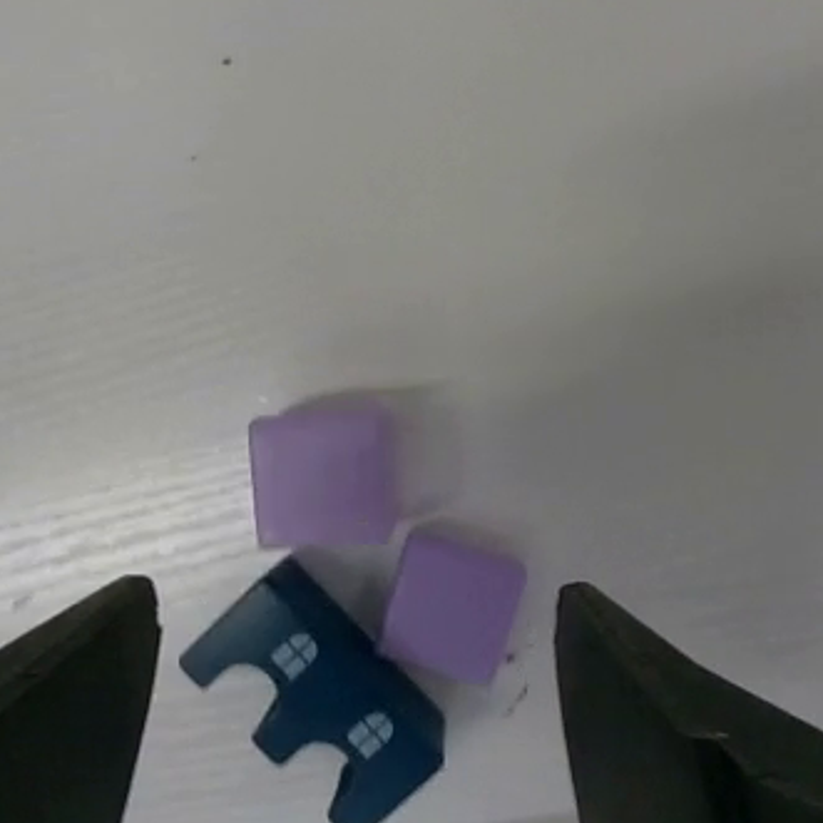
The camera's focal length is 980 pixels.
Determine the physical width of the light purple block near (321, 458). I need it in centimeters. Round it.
Just about 3 cm.
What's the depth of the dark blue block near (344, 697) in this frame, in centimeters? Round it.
Roughly 22 cm.
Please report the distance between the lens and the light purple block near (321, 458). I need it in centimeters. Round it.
21 cm, roughly.
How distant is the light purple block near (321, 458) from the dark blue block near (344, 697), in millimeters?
Straight line: 54 mm.
